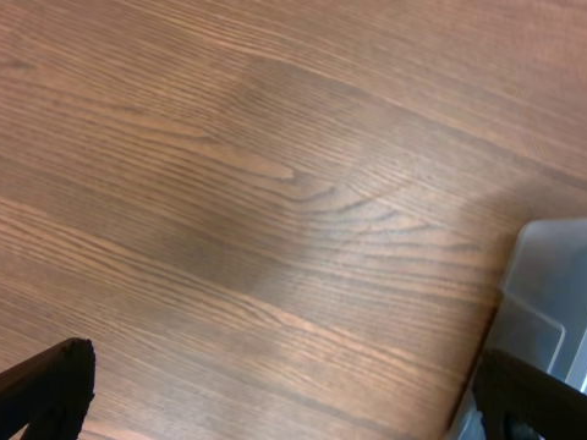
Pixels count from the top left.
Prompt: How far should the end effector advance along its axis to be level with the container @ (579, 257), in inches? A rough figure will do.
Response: 7 in.

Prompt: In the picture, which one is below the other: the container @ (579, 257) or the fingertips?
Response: The fingertips.

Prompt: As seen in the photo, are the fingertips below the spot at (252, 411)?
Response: No.

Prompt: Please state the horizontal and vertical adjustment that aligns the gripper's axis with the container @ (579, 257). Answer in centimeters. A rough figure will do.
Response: Right 21 cm; down 8 cm.

